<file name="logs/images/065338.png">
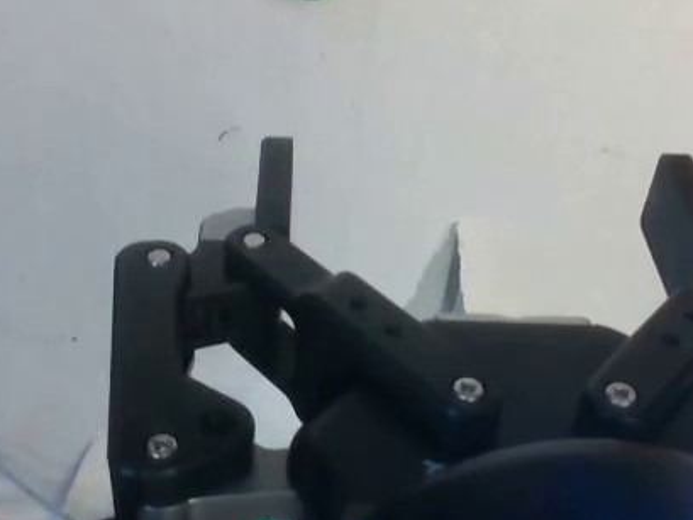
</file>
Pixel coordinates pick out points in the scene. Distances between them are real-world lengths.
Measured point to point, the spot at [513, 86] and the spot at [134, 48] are 8.4 in apart.
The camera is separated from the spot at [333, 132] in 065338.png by 24.2 in.
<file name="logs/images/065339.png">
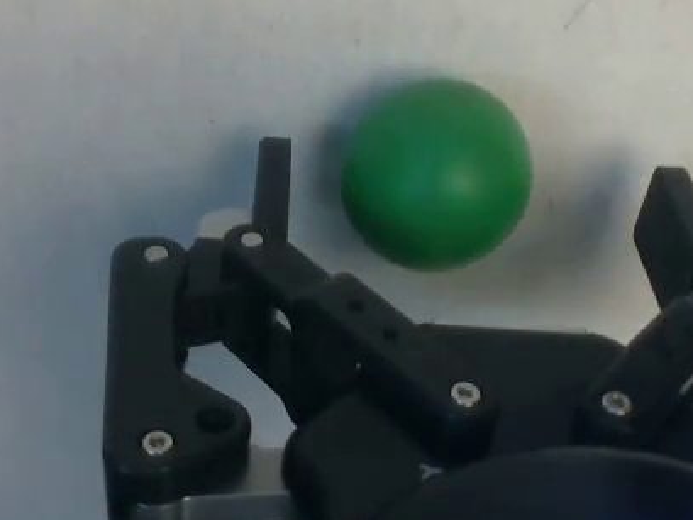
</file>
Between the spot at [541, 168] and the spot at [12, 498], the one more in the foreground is the spot at [541, 168].
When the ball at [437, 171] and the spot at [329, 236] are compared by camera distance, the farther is the spot at [329, 236].
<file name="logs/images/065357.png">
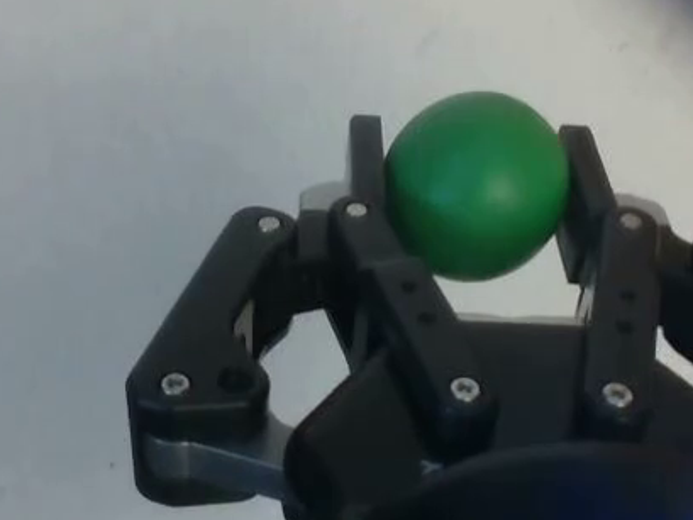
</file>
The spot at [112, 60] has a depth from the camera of 17.7 in.
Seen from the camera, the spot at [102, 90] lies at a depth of 18.0 in.
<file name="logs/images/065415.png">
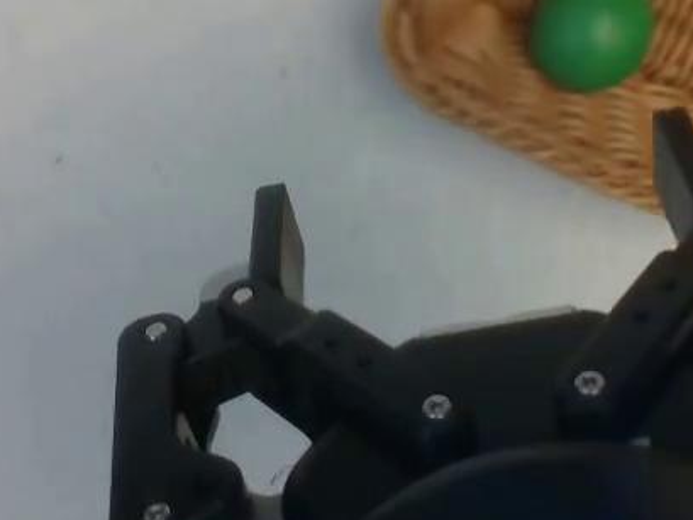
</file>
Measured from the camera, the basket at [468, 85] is 14.6 in away.
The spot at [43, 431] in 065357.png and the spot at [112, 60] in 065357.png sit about 9.0 in from each other.
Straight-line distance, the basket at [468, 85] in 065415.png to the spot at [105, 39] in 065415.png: 6.2 in.
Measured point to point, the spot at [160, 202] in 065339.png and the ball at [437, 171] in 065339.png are 3.2 in apart.
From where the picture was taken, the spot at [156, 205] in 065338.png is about 25.8 in away.
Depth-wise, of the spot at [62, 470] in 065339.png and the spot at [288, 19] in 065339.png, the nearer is the spot at [288, 19] in 065339.png.
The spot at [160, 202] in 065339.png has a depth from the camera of 10.3 in.
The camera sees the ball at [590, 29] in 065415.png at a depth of 14.3 in.
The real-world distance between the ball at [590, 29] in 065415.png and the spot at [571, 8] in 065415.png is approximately 0.4 in.
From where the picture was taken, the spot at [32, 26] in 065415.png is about 17.0 in away.
